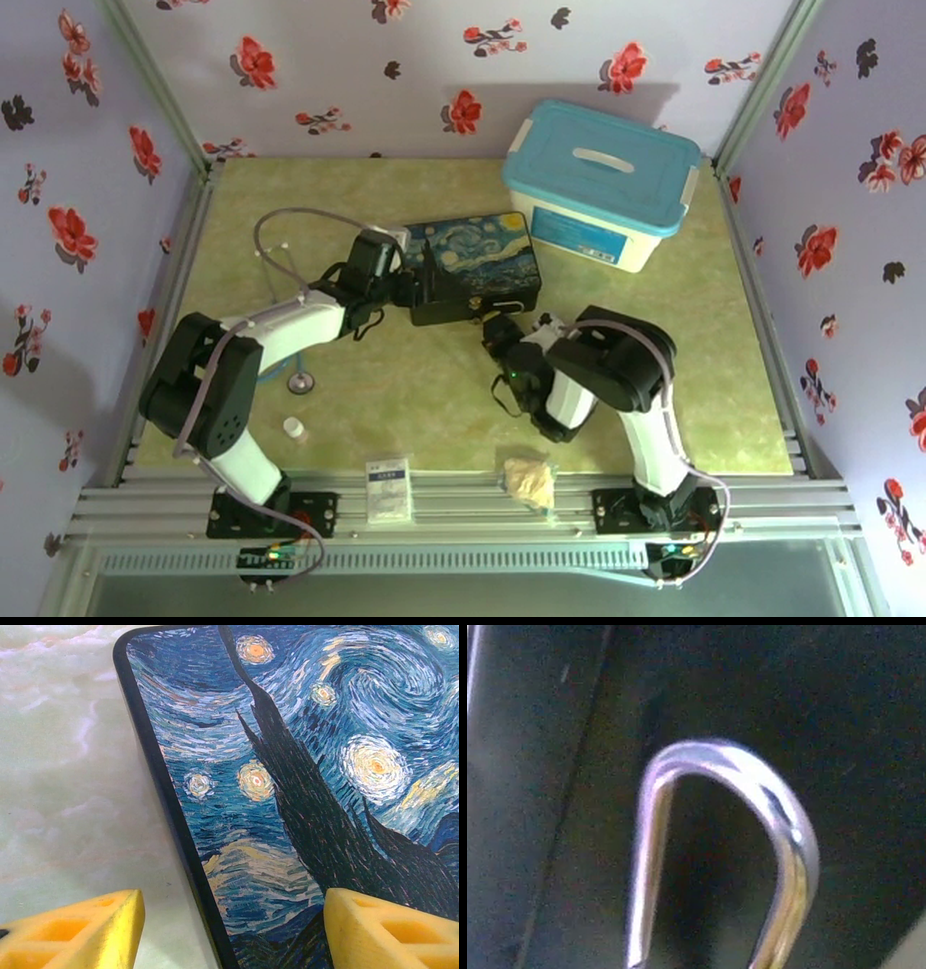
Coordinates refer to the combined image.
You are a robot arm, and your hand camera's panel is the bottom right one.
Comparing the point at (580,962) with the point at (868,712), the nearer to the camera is the point at (868,712).
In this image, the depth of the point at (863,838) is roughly 8.0 cm.
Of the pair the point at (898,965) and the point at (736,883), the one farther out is the point at (898,965).
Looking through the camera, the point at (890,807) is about 7.7 cm away.
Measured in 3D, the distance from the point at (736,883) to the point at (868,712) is 3.1 cm.
